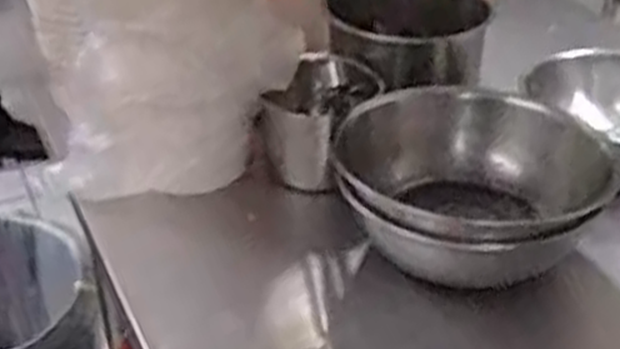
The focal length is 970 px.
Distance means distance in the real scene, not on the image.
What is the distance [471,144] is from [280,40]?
0.621ft

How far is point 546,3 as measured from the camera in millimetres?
1247

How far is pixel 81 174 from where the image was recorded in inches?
34.99

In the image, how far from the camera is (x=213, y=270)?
823 millimetres

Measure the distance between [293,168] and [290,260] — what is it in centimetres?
12.6

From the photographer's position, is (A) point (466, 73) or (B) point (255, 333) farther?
(A) point (466, 73)

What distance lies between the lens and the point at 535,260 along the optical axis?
764mm

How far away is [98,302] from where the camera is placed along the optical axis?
3.876ft

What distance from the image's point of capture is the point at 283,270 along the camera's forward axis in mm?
818

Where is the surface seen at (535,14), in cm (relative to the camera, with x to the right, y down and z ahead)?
(27.6, -19.5, 118.8)

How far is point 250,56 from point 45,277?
73.6 cm

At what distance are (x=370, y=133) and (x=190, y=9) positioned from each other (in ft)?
0.603

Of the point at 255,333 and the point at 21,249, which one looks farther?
the point at 21,249

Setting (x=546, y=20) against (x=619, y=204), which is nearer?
(x=619, y=204)

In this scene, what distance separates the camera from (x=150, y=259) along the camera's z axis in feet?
2.716

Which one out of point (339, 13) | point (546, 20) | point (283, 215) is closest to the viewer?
point (283, 215)

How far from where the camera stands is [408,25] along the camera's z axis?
1.001 metres

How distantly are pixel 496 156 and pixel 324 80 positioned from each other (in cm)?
17.8

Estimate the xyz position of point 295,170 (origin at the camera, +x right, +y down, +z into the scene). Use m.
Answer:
(-0.014, -0.004, 0.928)

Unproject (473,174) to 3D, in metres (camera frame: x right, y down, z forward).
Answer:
(0.144, 0.000, 0.858)

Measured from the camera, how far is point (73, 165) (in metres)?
0.880

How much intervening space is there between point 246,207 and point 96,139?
0.479 ft

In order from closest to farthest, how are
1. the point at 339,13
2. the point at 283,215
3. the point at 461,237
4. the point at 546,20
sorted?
the point at 461,237, the point at 283,215, the point at 339,13, the point at 546,20
